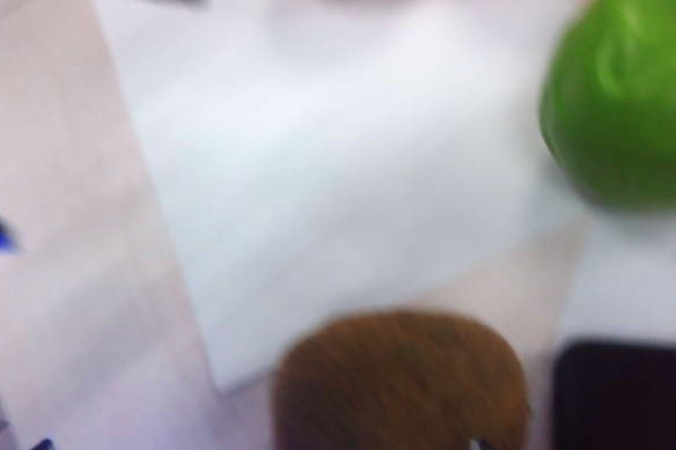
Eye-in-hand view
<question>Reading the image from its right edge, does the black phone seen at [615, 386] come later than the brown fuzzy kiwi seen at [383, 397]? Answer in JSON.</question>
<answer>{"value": "no"}</answer>
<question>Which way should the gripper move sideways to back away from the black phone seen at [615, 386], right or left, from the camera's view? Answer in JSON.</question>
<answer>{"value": "left"}</answer>
